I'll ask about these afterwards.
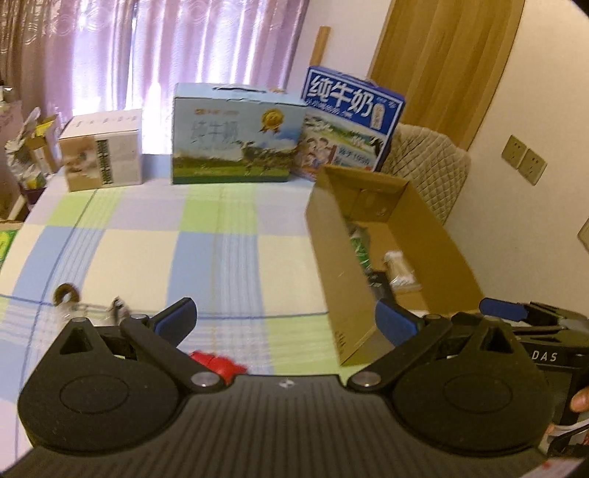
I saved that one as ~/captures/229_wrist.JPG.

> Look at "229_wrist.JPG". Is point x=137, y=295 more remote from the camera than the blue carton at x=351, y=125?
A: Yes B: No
B
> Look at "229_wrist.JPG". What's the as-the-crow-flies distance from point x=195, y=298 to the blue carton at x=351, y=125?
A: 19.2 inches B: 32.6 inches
A
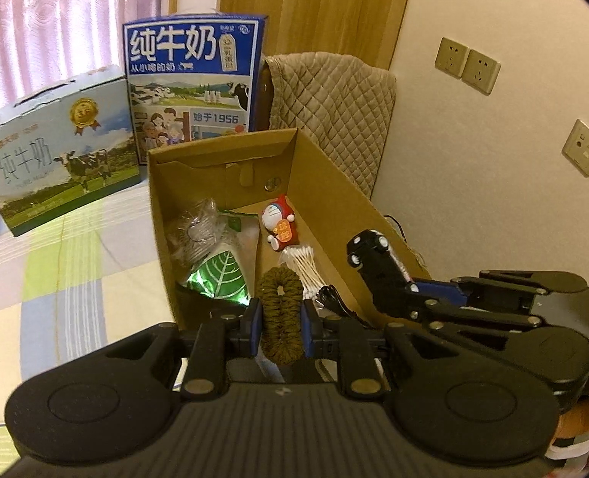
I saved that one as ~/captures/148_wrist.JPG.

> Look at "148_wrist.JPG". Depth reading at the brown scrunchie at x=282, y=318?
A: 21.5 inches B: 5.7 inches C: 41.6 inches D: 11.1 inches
B
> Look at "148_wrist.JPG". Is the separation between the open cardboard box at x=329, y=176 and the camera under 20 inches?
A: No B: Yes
B
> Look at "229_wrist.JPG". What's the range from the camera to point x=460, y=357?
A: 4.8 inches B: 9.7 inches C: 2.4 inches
C
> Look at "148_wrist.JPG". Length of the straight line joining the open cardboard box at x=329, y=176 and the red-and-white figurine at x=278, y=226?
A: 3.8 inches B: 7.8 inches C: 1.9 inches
A
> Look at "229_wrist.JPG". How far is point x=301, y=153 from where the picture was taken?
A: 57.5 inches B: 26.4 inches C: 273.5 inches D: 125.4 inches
B
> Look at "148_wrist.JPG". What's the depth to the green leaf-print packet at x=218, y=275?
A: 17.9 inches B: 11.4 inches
B
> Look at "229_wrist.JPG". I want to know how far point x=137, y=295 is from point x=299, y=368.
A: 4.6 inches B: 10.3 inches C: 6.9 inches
B
